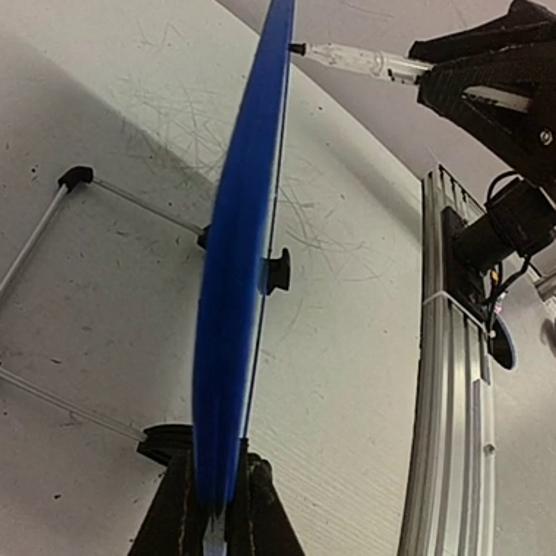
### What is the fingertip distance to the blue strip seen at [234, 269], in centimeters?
6.2 cm

